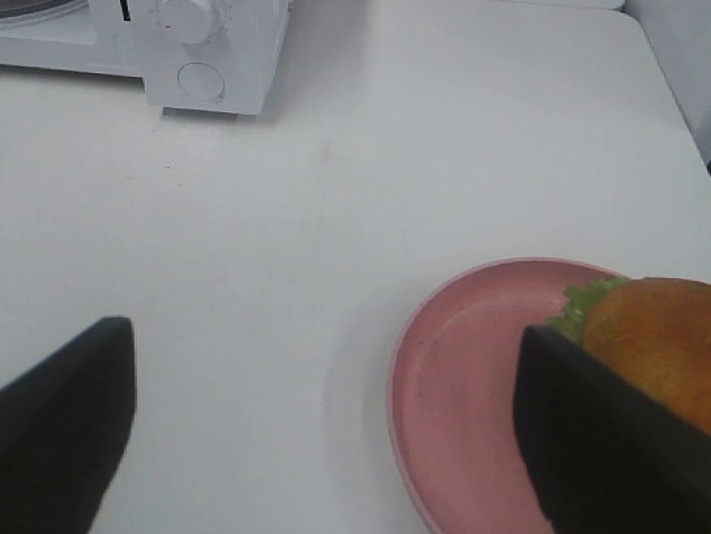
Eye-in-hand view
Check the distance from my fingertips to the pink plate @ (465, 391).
10.9 in
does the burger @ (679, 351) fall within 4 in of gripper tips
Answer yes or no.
no
